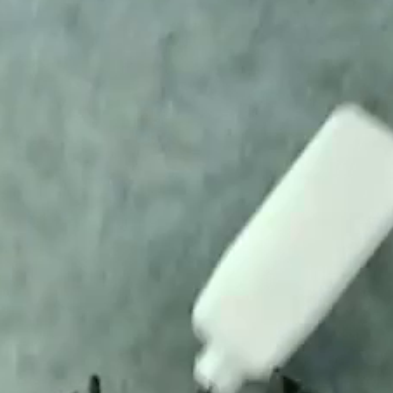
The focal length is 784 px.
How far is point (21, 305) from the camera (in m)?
0.170
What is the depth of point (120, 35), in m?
0.179
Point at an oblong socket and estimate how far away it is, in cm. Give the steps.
Location: (313, 242)
Opposite edges: (199, 381), (392, 132)
Size in the image = √((392 − 199)² + (381 − 132)²) = 315 px
Physical size ≈ 5.9 cm
Distance from the camera = focal length × physical size / size in the image = 784 × 5.9 / 315 = 14.7 cm
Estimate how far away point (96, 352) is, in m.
0.168
